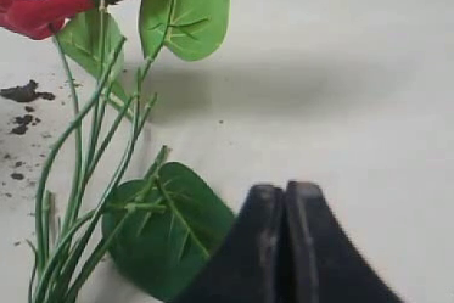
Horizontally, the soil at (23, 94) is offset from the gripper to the left.
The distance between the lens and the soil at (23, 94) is 47.4 cm.
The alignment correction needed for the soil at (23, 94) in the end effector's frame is 20.3 cm to the left and 11.4 cm down.
